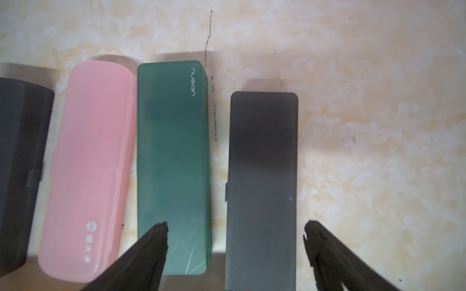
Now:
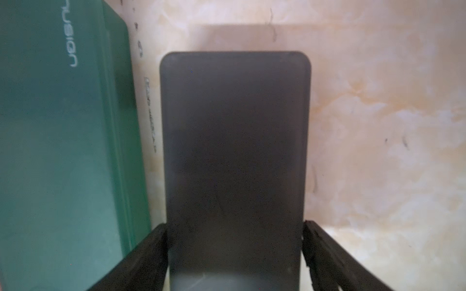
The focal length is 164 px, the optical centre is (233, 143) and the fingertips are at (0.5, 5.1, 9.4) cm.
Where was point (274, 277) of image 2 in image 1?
[282, 203]
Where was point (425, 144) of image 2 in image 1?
[365, 141]
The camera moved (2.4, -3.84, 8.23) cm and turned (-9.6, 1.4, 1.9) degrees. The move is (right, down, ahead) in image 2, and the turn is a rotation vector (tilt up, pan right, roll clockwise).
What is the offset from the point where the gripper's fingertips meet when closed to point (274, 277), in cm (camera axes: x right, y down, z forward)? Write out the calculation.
Same point in image 1: (282, 203)
Lens distortion: small
Corrected for the turn = (282, 203) rotated by (9.6, -1.4, -1.9) degrees = (277, 172)
Disparity in y = 172 - 277 = -105 px
Pixels from centre = 172 - 143 = 29 px
Depth = (focal length · move down - pixels from centre · move ahead) / disparity = (164 · (-3.84) - 29 · 8.23) / (-105) = (-629.76 - 238.67) / (-105) = -868.43 / (-105) = 8.3 cm
Right of the camera ≈ 2.1 cm
Down from the camera ≈ 6.3 cm
From the fingertips = (right, down, depth) - fingertips = (2.1, 6.3, 8.3) - (0.5, 5.1, 9.4) = (1.6, 1.2, -1.1) cm
Between the fingers? yes
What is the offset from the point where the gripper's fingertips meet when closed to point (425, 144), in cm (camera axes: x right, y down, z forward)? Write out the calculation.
Same point in image 1: (365, 141)
Lens distortion: small
Corrected for the turn = (365, 141) rotated by (9.6, -1.4, -1.9) degrees = (360, 109)
Disparity in x = 360 - 425 = -65 px
Pixels from centre = 360 - 233 = 127 px
Depth = (focal length · move right - pixels from centre · move ahead) / disparity = (164 · 2.4 - 127 · 8.23) / (-65) = (393.6 - 1045.21) / (-65) = -651.61 / (-65) = 10.0 cm
Right of the camera = (x - centre x) · depth / focal length = (425 - 233) · 10.0 / 164 = 11.7 cm
Down from the camera = (y - centre y) · depth / focal length = (144 - 143) · 10.0 / 164 = 0.1 cm
From the fingertips = (right, down, depth) - fingertips = (11.7, 0.1, 10.0) - (0.5, 5.1, 9.4) = (11.2, -5.0, 0.6) cm
Between the fingers? no
